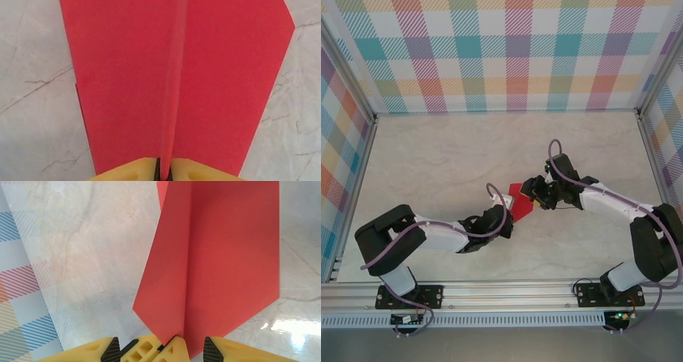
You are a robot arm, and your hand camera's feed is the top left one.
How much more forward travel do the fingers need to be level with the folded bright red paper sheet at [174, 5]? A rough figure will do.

6 cm.

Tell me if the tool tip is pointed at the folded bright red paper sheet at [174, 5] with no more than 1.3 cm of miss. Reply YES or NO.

NO.

